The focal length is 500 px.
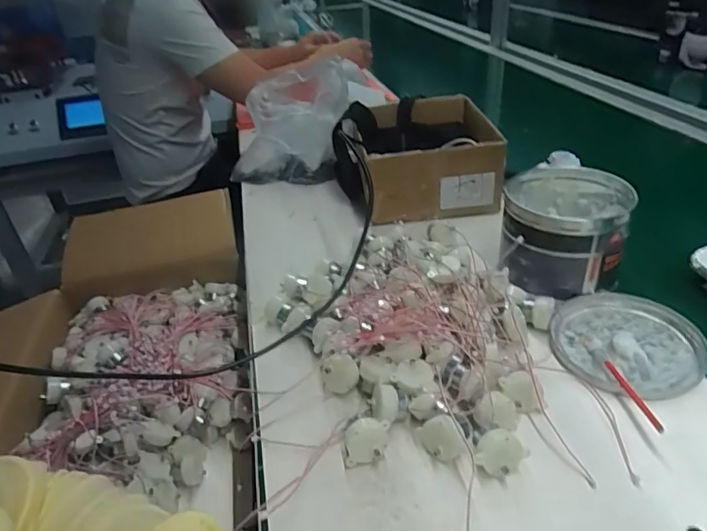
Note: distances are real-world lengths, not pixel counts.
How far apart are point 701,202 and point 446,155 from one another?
1.814 ft

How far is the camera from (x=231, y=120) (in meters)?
1.448

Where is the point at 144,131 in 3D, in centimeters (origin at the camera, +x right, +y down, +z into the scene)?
(-46.1, -29.4, 110.6)

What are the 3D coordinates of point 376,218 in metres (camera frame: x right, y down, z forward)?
(0.032, -0.064, 0.687)

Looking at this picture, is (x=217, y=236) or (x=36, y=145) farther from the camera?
(x=36, y=145)

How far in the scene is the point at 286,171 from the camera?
81.7cm

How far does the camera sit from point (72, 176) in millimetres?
1428

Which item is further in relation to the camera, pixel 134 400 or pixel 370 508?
pixel 134 400

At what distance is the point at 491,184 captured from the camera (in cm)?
66.9

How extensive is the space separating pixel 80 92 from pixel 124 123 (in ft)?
1.855

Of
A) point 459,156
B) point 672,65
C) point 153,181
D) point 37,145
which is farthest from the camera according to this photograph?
point 37,145

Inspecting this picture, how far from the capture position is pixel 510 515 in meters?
0.350

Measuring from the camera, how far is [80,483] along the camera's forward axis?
13.60 inches

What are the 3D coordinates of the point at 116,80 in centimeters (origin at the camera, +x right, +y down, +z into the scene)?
(-49.8, -38.9, 105.5)

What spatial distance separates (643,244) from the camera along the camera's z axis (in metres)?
0.958

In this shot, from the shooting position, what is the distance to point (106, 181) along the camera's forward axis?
1.427 m

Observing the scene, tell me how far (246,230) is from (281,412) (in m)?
0.346

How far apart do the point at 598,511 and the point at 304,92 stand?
680mm

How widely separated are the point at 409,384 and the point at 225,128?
48.89 inches

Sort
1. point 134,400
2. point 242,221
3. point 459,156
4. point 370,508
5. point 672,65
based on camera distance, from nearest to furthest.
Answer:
point 370,508 → point 134,400 → point 459,156 → point 242,221 → point 672,65

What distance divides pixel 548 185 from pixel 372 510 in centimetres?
41.2

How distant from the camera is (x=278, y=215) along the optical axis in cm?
73.6
